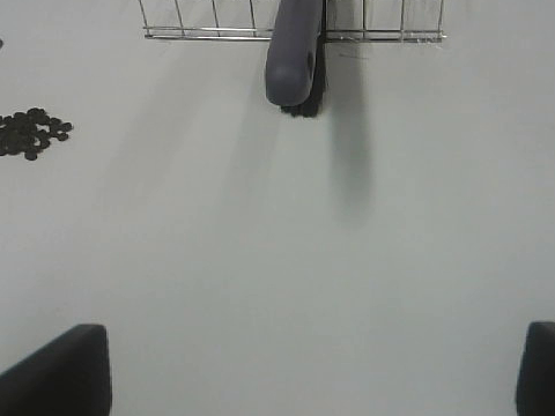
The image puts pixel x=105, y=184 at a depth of 478 millimeters.
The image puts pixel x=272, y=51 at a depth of 345 millimeters.
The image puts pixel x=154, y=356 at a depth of 378 millimeters.
